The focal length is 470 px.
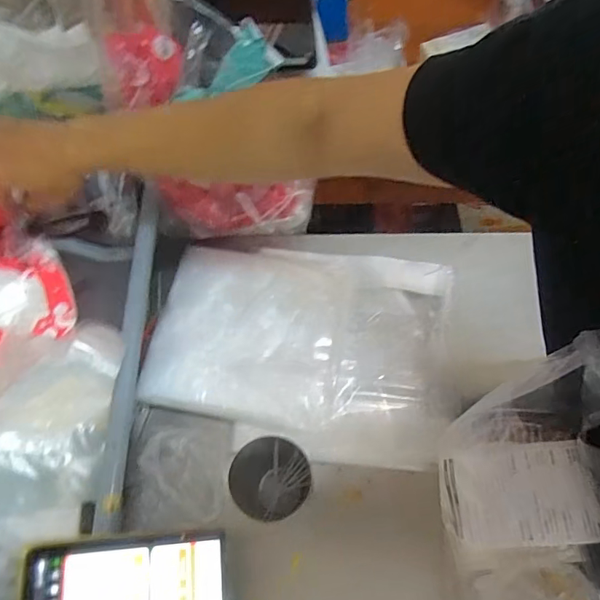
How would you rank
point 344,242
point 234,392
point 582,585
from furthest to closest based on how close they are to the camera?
1. point 344,242
2. point 234,392
3. point 582,585

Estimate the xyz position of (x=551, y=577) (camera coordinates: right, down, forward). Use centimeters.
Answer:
(20.5, 22.6, 36.3)

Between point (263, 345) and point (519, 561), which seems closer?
point (519, 561)

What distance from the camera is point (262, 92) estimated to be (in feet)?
1.303

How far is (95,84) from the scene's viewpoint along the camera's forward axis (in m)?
0.569

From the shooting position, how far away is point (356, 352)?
55.7cm

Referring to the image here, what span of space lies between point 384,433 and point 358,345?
0.108 m

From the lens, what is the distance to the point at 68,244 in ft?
1.854

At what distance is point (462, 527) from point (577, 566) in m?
0.095

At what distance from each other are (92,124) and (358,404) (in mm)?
380

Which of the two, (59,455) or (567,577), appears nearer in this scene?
(567,577)

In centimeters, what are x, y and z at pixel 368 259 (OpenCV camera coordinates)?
(8.9, -4.9, 61.5)

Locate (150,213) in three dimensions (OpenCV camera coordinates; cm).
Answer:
(-17.1, -9.6, 55.5)

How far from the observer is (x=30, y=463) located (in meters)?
0.424

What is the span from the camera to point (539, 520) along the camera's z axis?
0.363 m

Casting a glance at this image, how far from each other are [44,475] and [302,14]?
0.915 meters

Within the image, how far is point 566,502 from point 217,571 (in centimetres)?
30.3

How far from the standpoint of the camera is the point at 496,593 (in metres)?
0.364

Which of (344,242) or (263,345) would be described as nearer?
(263,345)

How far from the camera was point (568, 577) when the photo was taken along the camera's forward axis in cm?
36.0

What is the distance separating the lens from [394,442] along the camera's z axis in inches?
19.82

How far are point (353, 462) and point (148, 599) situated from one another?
23.4 cm

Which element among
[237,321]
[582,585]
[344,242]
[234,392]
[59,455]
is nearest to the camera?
[582,585]
